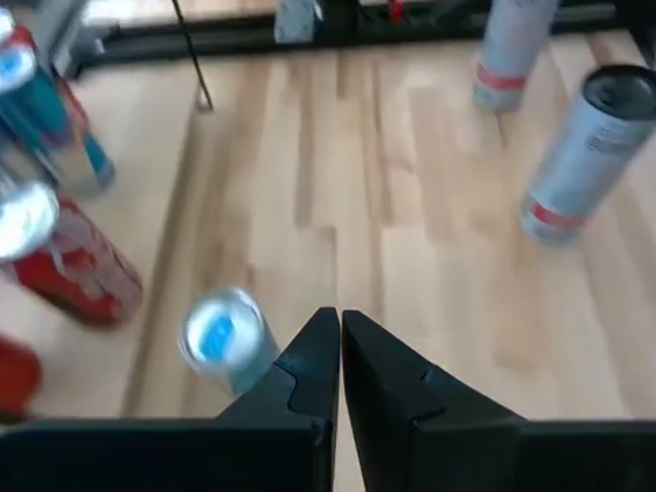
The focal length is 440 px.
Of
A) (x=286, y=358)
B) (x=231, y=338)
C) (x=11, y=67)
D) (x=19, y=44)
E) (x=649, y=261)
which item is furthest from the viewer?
(x=649, y=261)

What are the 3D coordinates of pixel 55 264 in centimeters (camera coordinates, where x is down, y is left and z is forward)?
(1.2, 17.2, 26.7)

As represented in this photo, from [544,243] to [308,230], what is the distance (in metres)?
0.224

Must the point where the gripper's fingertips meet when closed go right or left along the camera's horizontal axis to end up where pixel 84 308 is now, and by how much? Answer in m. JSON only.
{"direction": "left", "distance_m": 0.180}

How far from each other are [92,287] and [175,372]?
0.119 m

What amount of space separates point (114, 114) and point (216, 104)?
0.407 feet

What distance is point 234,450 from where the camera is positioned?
3.4 cm

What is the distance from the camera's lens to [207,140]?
523 millimetres

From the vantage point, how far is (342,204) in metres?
0.463

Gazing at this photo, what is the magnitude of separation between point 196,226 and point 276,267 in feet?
0.338

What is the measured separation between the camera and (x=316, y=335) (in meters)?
0.088

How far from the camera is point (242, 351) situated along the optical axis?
25.0 centimetres

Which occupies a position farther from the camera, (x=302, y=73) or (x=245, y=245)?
(x=302, y=73)

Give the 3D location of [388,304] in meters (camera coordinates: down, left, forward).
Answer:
(0.052, -0.054, 0.404)

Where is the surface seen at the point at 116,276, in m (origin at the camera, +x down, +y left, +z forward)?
(0.023, 0.159, 0.322)

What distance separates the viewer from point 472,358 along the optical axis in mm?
374

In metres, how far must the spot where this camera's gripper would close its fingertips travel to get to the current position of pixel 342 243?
0.329

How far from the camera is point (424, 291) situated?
0.407 meters

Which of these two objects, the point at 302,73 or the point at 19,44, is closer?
the point at 19,44

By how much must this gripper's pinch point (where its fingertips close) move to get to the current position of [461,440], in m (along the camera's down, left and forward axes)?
(0.000, -0.011, -0.064)

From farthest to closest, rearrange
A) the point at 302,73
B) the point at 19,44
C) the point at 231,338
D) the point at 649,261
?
the point at 302,73, the point at 649,261, the point at 19,44, the point at 231,338

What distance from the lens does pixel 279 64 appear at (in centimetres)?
58.4

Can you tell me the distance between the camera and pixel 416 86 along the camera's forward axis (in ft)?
1.795

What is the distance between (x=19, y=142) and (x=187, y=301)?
211 millimetres

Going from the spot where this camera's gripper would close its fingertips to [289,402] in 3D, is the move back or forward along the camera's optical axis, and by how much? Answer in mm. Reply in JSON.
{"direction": "back", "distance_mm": 49}

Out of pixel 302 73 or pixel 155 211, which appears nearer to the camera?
pixel 155 211

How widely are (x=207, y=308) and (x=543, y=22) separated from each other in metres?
0.402
